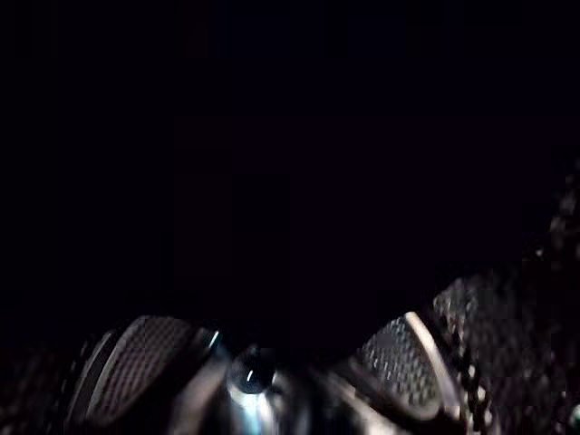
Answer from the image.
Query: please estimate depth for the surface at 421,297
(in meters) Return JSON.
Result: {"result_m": 0.072}
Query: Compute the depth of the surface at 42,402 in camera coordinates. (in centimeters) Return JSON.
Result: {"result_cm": 8.8}
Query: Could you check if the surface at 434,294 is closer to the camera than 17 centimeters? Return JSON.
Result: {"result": true}
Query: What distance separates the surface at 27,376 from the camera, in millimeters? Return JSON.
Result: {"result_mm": 61}
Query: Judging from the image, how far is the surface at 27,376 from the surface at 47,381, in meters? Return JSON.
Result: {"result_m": 0.008}
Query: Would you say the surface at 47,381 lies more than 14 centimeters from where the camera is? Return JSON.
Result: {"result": false}
